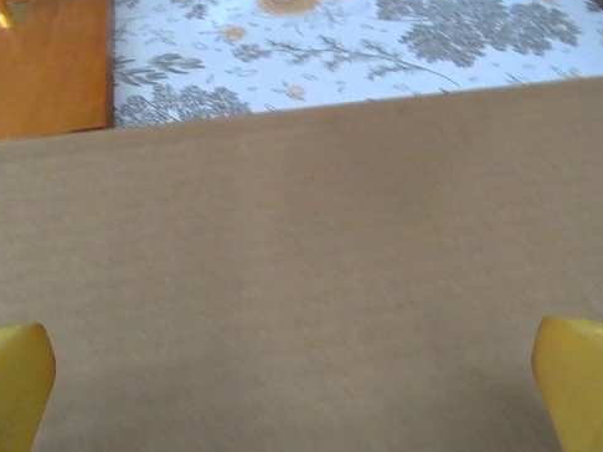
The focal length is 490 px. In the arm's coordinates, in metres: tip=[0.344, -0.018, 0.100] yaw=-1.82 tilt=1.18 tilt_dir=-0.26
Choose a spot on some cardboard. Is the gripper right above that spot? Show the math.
Cardboard: at (324, 282)
Spot straight below the gripper: (292, 396)
Error right in the picture ≈ 0.010 m
Error up in the picture ≈ 0.029 m
Picture right, in the arm's axes = (cos(yaw), sin(yaw)) = (cos(-1.82), sin(-1.82)) = (-0.247, -0.969)
Picture up, in the arm's axes = (-sin(yaw), cos(yaw)) = (0.969, -0.247)
Move = error right × picture right + error up × picture up = 0.010 × (-0.247, -0.969) + 0.029 × (0.969, -0.247) = (0.026, -0.017) m
New position = tip + move = (0.344, -0.018) + (0.026, -0.017) = (0.370, -0.035) m
Length of the move = √(0.026² + (-0.017)²) = 0.031 m
Lined up (within 0.02 m)? 0.031 ≥ 0.02, so no
